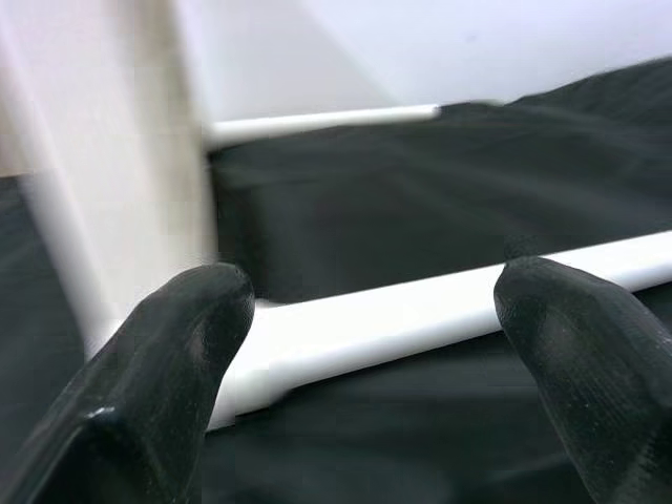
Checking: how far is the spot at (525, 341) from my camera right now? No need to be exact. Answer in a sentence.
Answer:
It's 9 centimetres away.
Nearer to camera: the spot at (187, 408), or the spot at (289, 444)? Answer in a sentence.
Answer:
The spot at (187, 408) is in front.
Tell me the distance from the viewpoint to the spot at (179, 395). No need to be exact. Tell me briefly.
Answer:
Maybe 6 centimetres.
